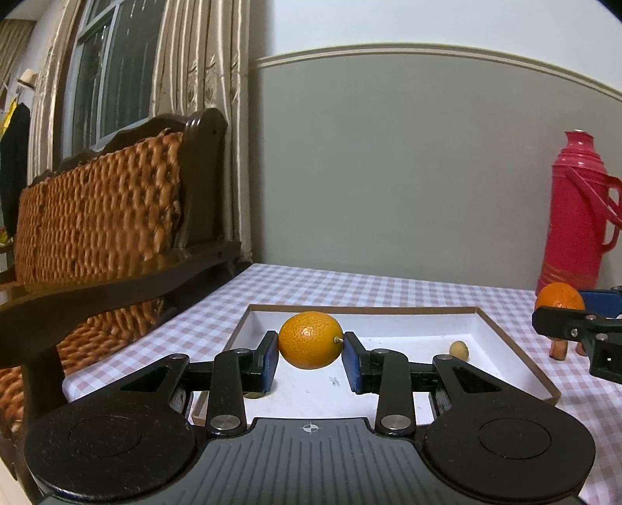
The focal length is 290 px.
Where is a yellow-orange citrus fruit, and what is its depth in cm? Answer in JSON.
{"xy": [307, 344], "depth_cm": 13.5}
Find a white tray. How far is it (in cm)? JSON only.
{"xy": [422, 333], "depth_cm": 37.7}
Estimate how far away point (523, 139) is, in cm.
47.8
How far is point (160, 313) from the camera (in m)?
0.577
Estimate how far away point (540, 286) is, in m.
0.479
